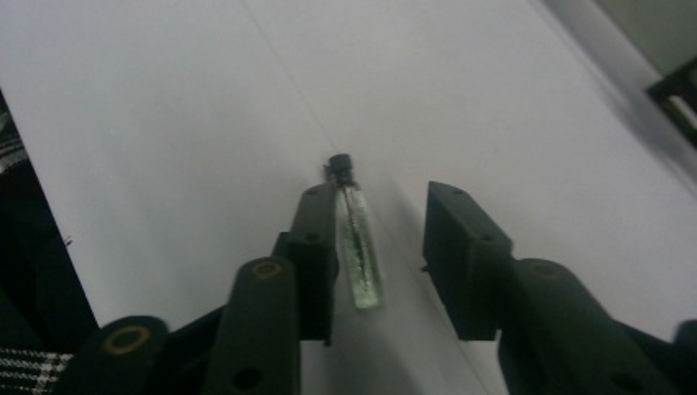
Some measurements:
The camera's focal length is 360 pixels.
Question: Please verify whether the lens is less than 8 cm from pixel (222, 168). Write 1 for yes and 0 for no.
Answer: 0

Question: please estimate depth for pixel (130, 41)
Answer: approximately 14.8 cm

Question: Report the depth value at pixel (466, 379).
Answer: approximately 11.7 cm

